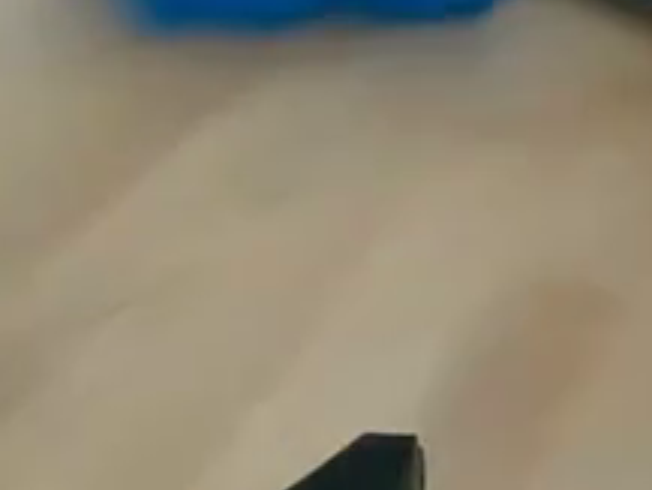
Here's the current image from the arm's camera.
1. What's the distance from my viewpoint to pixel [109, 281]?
371 millimeters
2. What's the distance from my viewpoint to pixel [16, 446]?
312 millimeters
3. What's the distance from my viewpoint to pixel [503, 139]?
496 millimeters
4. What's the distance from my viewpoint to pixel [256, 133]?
459 millimeters
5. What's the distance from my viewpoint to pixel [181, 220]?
403 millimeters
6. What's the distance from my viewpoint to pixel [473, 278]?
409 millimeters
